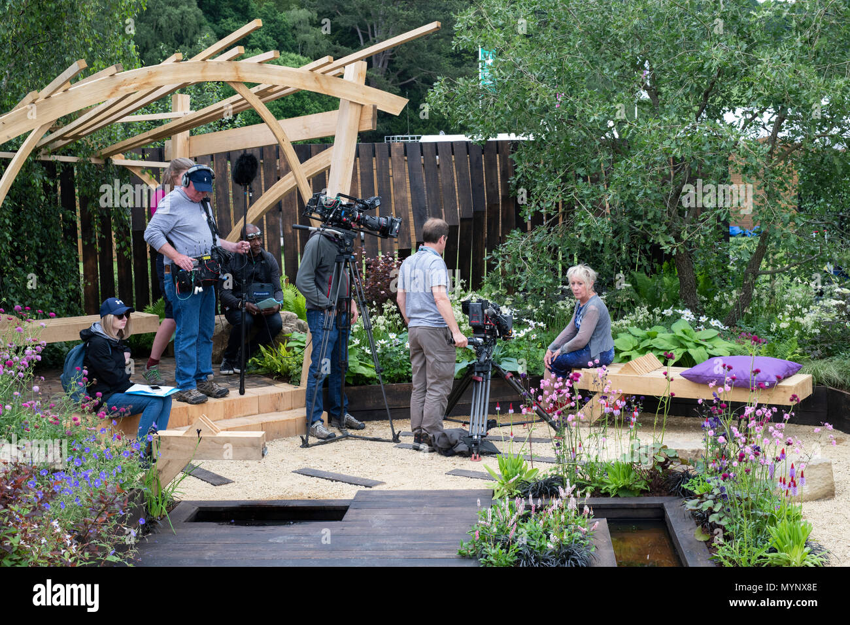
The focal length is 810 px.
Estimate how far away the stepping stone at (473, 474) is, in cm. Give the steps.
Edge pixels: (446, 473), (495, 479)
Real span ≈ 33.1 cm
Apparent span = √((495 - 446)² + (479 - 473)²) = 49 px
Distance = focal length × real span / apparent span = 810 × 33.1 / 49 = 547.2 cm
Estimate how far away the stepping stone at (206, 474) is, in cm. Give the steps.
Edge pixels: (186, 467), (227, 484)
Real span ≈ 30.4 cm
Apparent span = √((227 - 186)² + (484 - 467)²) = 44 px
Distance = focal length × real span / apparent span = 810 × 30.4 / 44 = 559.6 cm
